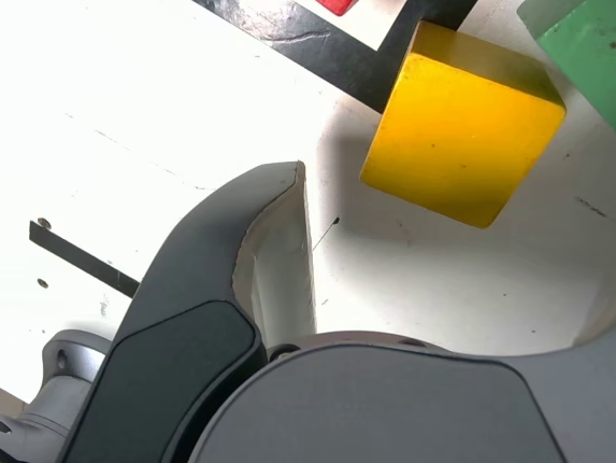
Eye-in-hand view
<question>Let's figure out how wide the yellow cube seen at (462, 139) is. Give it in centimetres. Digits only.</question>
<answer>4</answer>
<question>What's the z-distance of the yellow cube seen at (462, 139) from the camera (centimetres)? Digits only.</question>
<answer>11</answer>
